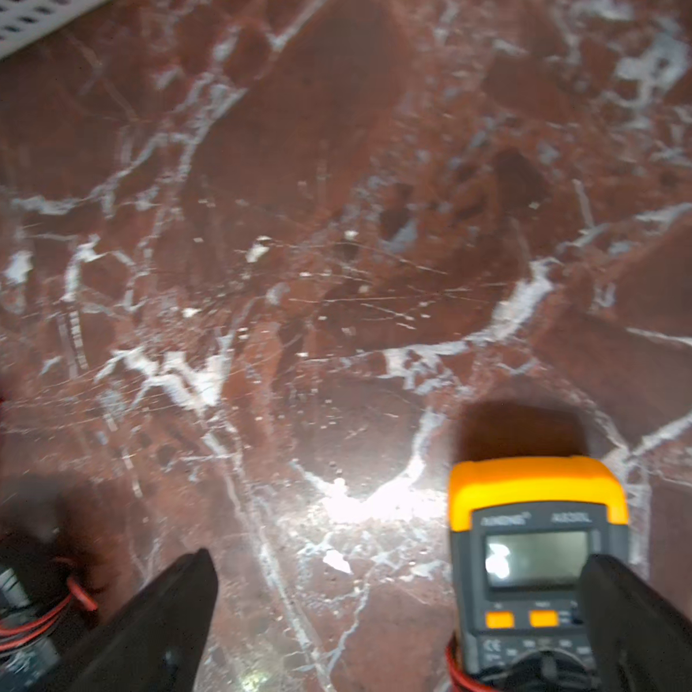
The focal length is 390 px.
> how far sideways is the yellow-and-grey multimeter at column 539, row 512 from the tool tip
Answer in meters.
For the yellow-and-grey multimeter at column 539, row 512: 0.056 meters right.
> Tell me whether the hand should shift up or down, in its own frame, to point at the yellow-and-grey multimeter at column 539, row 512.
Go down.
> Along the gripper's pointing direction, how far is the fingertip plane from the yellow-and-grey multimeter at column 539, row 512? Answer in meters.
About 0.047 meters.
